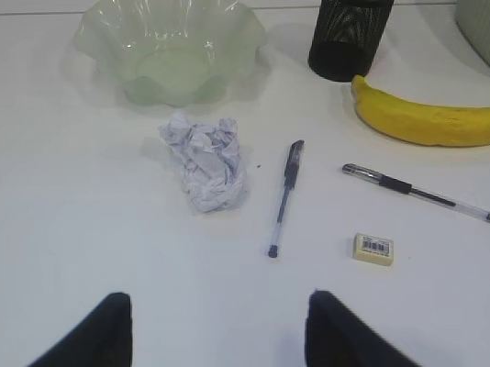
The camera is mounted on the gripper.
Sliding the eraser straight sideways out of the frame, which way is the shorter trip, right or left? -> right
If one were laid flat on top of the other, which could completely hide the other from above, the eraser or the waste paper at (206, 161)? -> the waste paper
